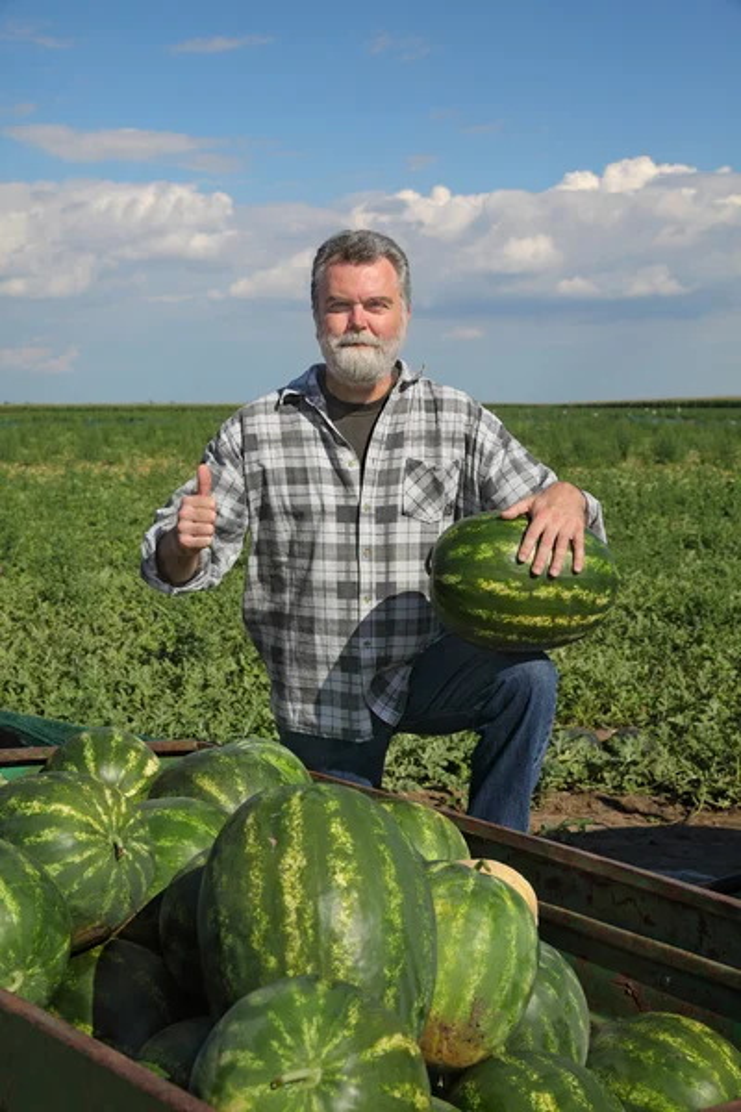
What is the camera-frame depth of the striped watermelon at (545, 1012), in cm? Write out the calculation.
Opposite edges: (545, 942), (510, 1050)
Real size across the line of sight ≈ 20.8 cm
Apparent size = √((545 - 510)² + (1050 - 942)²) = 114 px
Focal length ≈ 1300 px
Distance from the camera = focal length × real size / apparent size = 1300 × 20.8 / 114 = 237.2 cm
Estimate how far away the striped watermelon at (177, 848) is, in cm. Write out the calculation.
Opposite edges: (151, 799), (151, 899)
Real size across the line of sight ≈ 19.9 cm
Apparent size = 899 - 799 = 100 px
Distance from the camera = focal length × real size / apparent size = 1300 × 19.9 / 100 = 258.7 cm
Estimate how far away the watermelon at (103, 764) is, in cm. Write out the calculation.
Opposite edges: (57, 746), (154, 780)
Real size across the line of sight ≈ 23.9 cm
Apparent size = √((154 - 57)² + (780 - 746)²) = 103 px
Distance from the camera = focal length × real size / apparent size = 1300 × 23.9 / 103 = 301.7 cm
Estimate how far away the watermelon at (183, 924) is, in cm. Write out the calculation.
Opposite edges: (198, 854), (194, 997)
Real size across the line of sight ≈ 25.6 cm
Apparent size = √((198 - 194)² + (997 - 854)²) = 143 px
Distance from the camera = focal length × real size / apparent size = 1300 × 25.6 / 143 = 232.7 cm
